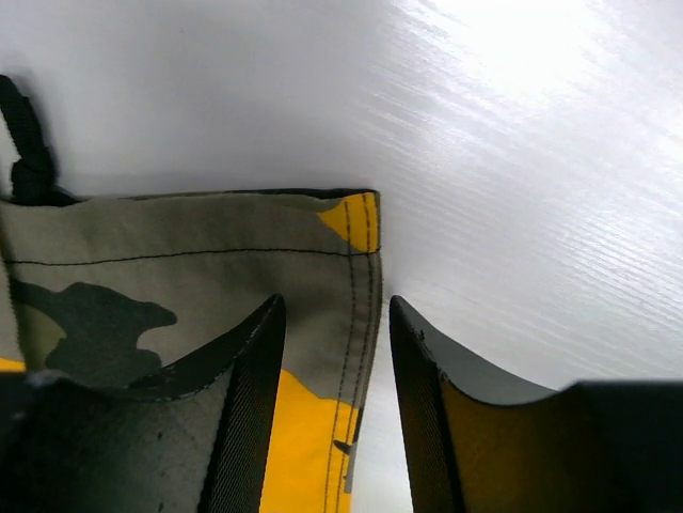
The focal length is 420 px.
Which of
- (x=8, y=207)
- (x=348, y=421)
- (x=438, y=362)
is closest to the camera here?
(x=438, y=362)

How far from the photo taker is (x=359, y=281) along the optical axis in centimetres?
14.7

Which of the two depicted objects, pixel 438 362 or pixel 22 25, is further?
pixel 22 25

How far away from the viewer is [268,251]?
14.2cm

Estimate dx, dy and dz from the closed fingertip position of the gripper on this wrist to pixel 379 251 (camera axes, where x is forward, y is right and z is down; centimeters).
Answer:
(-0.5, 1.5, -1.9)

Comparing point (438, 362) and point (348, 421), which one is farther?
point (348, 421)

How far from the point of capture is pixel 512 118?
0.125 m

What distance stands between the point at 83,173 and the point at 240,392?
0.098 metres

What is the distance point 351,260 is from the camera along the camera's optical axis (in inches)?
5.63

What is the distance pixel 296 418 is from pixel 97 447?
0.471 ft

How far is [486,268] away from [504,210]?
0.023 m

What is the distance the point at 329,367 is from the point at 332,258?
4.8 centimetres

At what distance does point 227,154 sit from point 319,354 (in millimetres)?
80

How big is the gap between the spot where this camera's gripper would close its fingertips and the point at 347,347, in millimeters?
20

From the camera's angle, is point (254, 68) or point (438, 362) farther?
point (254, 68)

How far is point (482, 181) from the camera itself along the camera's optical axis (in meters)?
0.134

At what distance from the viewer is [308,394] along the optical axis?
6.74 inches

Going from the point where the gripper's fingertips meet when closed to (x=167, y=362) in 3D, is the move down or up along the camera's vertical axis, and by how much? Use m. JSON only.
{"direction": "down", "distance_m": 0.024}

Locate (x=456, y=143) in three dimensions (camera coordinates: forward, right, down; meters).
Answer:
(0.129, 0.035, -0.035)

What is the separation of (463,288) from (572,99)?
7.0 cm

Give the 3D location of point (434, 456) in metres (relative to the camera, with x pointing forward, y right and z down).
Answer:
(0.078, 0.017, 0.038)

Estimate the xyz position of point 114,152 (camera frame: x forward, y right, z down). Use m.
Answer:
(0.132, -0.073, -0.033)

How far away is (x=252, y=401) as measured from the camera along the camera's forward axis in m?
0.096

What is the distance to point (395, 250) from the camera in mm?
147

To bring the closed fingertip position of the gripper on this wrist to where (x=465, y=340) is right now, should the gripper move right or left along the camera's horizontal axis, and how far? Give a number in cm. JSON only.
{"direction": "right", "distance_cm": 5.1}

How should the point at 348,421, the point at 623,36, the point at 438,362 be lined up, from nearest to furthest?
the point at 438,362
the point at 623,36
the point at 348,421

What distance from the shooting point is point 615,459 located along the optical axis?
33 millimetres
